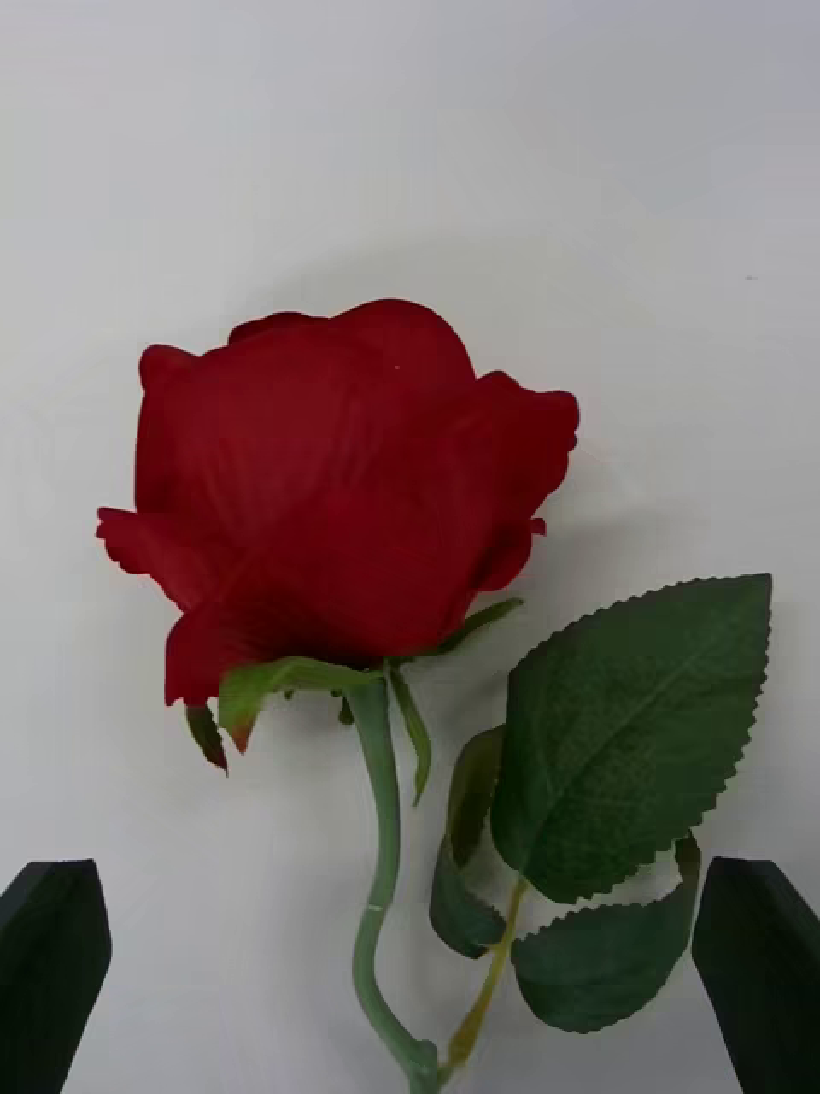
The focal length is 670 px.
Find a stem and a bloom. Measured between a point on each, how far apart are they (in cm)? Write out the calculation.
Stem: at (380, 821), depth: about 14.7 cm
Bloom: at (342, 489), depth: about 9.8 cm
Gap in the image plane: about 6.9 cm
Depth gap = 14.7 - 9.8 = 4.9 cm
Total distance = sqrt(gap in the image plane^2 + depth gap^2) = sqrt(6.9^2 + 4.9^2) = 8.5 cm
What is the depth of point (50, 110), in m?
0.183
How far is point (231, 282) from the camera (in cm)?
17.2
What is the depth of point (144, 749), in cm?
16.7
